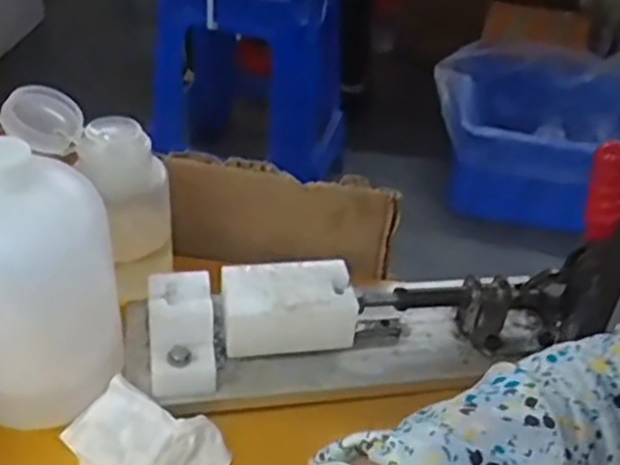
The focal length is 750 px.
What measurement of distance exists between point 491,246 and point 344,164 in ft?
1.424

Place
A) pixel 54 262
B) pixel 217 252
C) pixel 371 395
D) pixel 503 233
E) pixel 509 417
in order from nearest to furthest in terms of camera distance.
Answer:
pixel 509 417 < pixel 54 262 < pixel 371 395 < pixel 217 252 < pixel 503 233

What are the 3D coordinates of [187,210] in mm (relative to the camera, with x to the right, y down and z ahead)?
(-82, -15, 508)

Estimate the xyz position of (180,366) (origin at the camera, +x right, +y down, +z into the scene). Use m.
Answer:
(-0.066, 0.069, 0.388)

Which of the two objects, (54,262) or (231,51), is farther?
(231,51)

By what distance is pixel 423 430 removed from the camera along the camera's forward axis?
27.5 centimetres

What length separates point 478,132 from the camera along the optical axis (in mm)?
1589

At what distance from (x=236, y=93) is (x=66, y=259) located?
1383mm

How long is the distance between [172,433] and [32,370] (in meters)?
0.072

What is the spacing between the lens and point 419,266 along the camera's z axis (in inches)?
65.32

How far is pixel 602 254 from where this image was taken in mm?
426

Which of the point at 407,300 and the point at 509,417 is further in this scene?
the point at 407,300

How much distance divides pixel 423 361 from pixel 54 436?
202mm

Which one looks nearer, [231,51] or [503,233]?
[231,51]

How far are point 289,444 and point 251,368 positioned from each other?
0.047 m

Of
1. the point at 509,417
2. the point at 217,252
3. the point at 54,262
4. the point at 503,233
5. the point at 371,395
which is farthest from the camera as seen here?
the point at 503,233

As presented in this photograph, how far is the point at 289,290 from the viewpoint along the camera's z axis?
0.403 metres

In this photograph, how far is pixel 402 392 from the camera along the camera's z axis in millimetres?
416

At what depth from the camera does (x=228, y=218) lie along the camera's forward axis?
508 mm

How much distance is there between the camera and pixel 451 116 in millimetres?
1659

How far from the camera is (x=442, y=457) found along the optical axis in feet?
0.861

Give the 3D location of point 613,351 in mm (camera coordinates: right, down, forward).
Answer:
(142, 56, 344)

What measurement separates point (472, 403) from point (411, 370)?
0.112 m
